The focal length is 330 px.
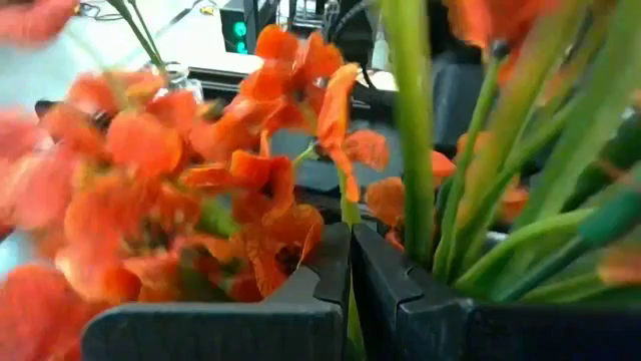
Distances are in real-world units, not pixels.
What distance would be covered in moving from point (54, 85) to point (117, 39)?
30.38 inches

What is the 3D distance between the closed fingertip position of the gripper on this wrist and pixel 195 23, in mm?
3435

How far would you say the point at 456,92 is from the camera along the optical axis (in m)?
0.179

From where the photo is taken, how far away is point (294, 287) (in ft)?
0.208

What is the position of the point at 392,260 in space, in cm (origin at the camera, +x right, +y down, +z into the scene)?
(1.6, 1.8, 7.6)

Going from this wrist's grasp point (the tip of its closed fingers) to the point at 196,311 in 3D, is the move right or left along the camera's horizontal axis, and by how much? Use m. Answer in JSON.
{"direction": "left", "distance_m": 0.023}

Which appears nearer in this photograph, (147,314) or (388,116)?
(147,314)

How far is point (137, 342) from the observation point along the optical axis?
1.36 inches

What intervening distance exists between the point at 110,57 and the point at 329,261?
9.868ft

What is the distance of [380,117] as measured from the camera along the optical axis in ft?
1.890

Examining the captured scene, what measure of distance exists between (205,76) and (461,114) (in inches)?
22.42

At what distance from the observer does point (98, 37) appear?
2642mm

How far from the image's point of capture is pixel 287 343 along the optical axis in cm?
3.5

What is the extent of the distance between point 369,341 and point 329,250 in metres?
0.025

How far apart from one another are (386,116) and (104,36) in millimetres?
3041

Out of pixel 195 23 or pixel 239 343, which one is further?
pixel 195 23

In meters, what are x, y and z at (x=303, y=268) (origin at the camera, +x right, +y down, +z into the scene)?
(-0.004, 0.019, 0.072)

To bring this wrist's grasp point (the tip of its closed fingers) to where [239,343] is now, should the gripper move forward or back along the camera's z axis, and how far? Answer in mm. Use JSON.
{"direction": "back", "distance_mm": 75}

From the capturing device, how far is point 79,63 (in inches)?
91.11

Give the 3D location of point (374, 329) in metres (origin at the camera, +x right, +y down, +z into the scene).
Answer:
(0.012, 0.034, 0.076)

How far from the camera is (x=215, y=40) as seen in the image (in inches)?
107.89

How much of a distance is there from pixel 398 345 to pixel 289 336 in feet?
0.112

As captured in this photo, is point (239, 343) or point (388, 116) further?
point (388, 116)

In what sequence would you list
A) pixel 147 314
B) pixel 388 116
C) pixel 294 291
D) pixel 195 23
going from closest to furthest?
pixel 147 314
pixel 294 291
pixel 388 116
pixel 195 23

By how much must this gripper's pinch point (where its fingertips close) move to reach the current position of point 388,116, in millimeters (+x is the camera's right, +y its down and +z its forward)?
(106, -137, 466)

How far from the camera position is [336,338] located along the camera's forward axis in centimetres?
3.5

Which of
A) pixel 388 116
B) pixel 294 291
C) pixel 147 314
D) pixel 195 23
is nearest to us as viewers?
pixel 147 314
